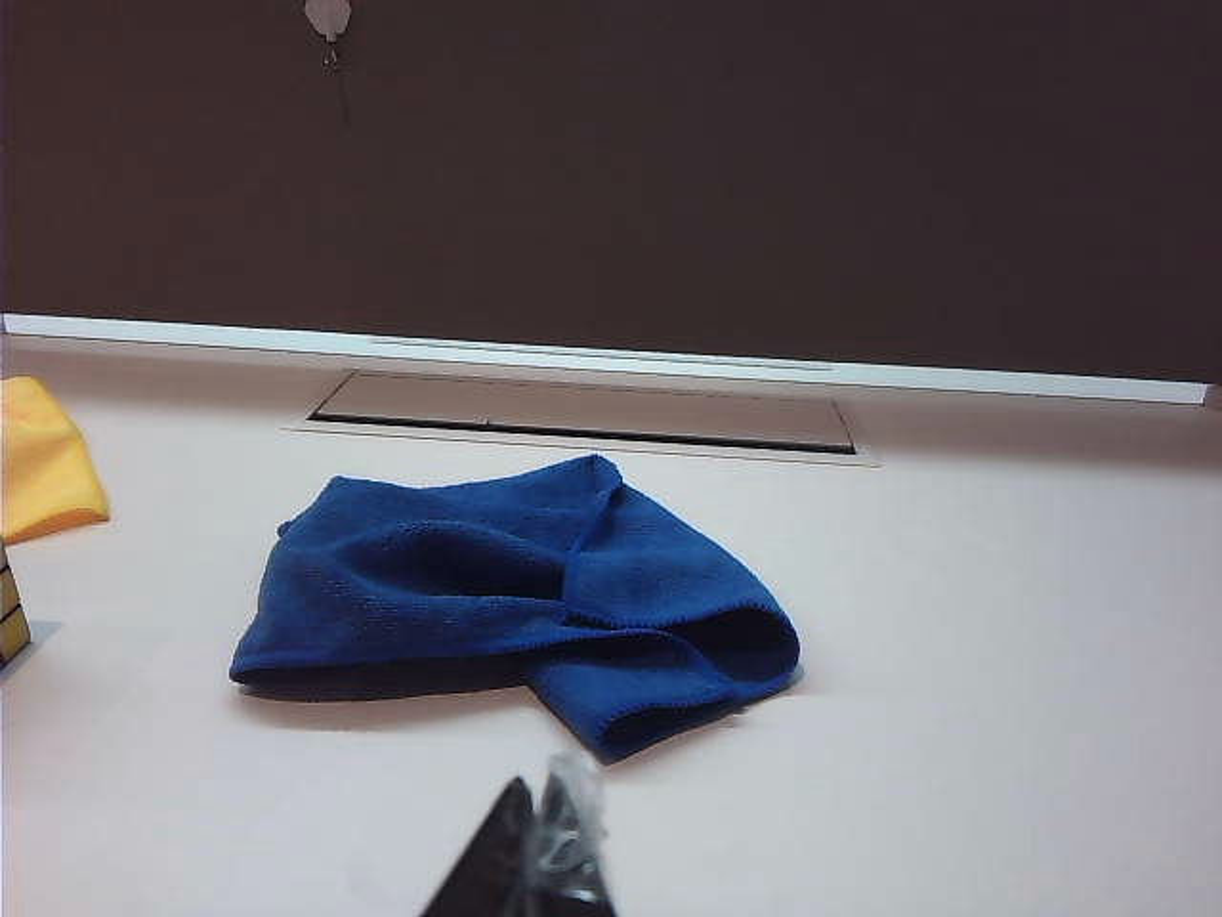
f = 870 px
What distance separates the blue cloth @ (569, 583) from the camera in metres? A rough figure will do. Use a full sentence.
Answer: The blue cloth @ (569, 583) has a depth from the camera of 0.37 m.
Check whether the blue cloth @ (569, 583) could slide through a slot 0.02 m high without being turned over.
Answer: no
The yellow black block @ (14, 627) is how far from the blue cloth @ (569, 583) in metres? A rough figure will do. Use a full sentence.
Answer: Between the blue cloth @ (569, 583) and the yellow black block @ (14, 627), the distance is 0.23 m.
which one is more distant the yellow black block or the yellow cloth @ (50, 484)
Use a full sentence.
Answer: Out of the yellow black block and the yellow cloth @ (50, 484), the one further from the camera is the yellow cloth.
